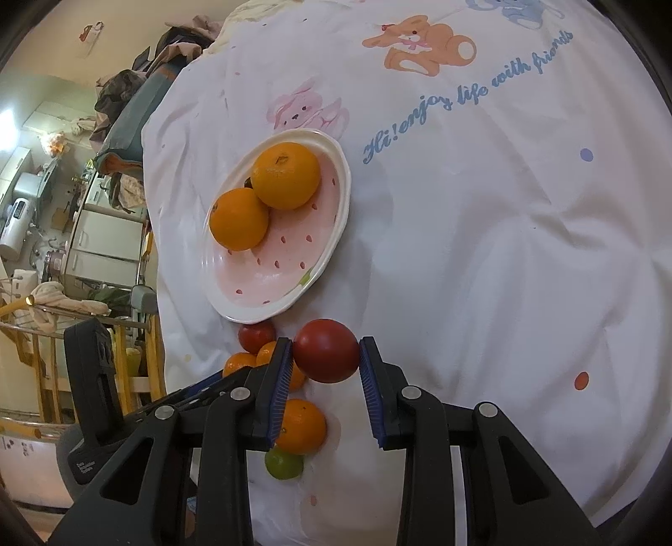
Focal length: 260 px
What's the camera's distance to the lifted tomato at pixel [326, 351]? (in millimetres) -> Roughly 112mm.
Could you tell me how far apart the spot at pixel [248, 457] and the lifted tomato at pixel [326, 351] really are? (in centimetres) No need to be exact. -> Looks like 18cm.
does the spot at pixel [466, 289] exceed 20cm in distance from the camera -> No.
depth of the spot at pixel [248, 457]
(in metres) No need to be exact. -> About 0.20m from the camera.
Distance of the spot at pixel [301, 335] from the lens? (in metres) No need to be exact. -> About 0.12m.
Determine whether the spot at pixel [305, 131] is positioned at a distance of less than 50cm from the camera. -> Yes.
